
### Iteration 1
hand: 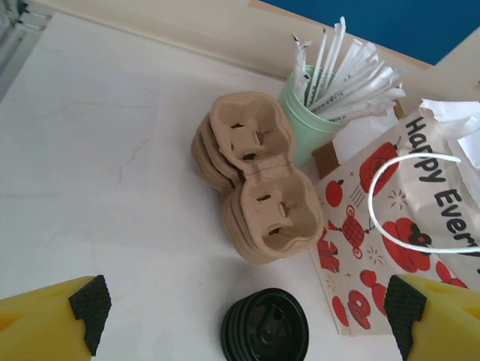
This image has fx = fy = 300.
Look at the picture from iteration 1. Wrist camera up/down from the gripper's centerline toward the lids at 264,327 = down

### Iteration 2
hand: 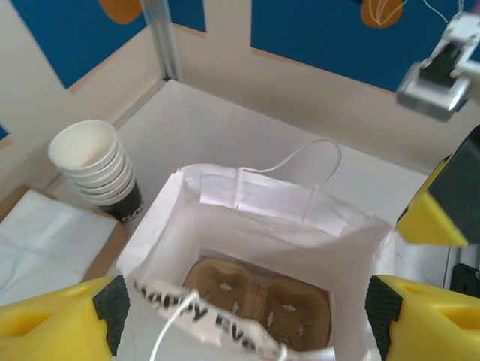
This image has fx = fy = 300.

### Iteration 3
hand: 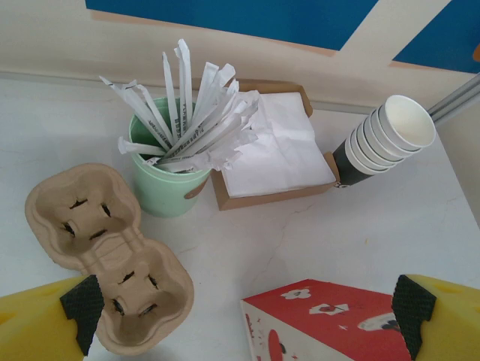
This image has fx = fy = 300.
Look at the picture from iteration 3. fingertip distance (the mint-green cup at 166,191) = 27.4 centimeters
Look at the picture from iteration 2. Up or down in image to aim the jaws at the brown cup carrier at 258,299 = down
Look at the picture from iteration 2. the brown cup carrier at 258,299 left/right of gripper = right
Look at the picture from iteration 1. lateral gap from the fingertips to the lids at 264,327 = 2.5 centimeters right
